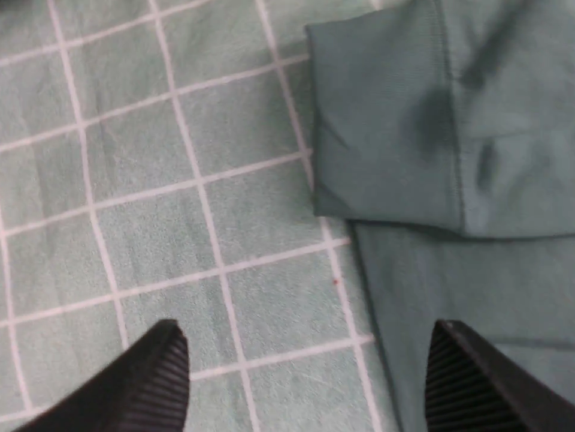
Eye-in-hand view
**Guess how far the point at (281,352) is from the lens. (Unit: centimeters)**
21.8 cm, roughly.

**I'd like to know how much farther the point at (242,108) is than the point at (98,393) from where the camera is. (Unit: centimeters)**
It's 14.9 cm deeper.

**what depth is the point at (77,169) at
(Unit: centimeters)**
I'd say 24.3 cm.

